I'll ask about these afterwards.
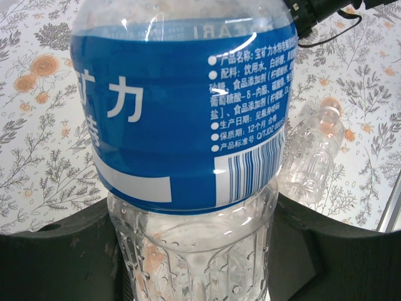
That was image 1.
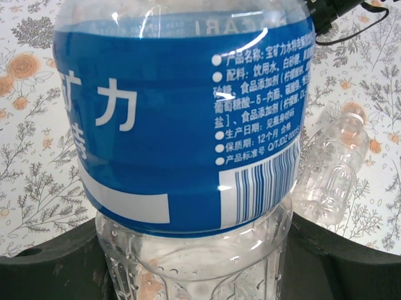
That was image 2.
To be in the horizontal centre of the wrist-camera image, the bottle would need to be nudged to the left.
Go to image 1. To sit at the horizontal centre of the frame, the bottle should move left.
